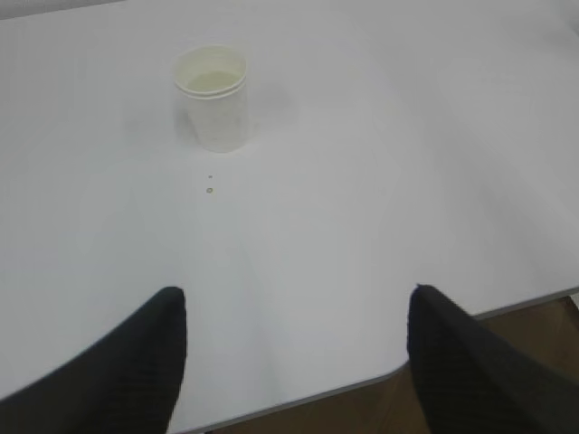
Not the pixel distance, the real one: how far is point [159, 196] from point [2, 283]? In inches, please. Point [159, 196] and point [2, 283] sit about 6.0in from each other.
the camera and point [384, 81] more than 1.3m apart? No
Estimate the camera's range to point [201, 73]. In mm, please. The z-distance from the camera to point [201, 73] is 458mm.
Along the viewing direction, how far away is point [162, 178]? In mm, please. The range from the camera to point [162, 178] is 457mm.
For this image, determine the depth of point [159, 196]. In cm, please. In this image, the depth of point [159, 196] is roughly 44.3cm.
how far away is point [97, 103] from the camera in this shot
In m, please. Point [97, 103] has a depth from the camera of 0.530m.
